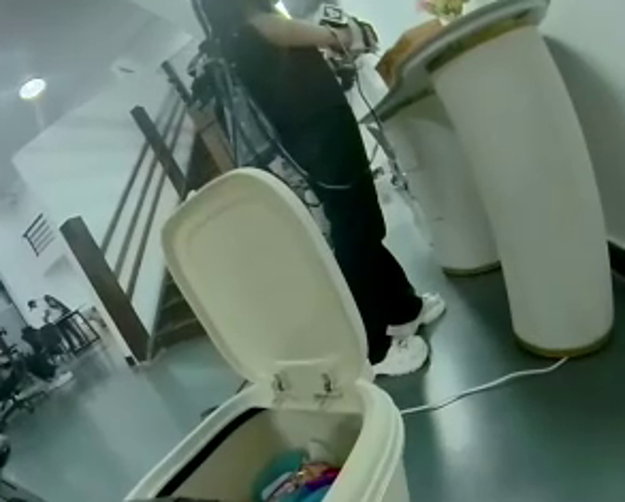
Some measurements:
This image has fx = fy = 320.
viewer distance to the bin located at (370, 477)	0.8 ft.
the bin located at (370, 477)–the surface at (114, 120) distance	13.9 ft.
farther from camera (the surface at (156, 424) vs the surface at (60, 389))	The surface at (60, 389).
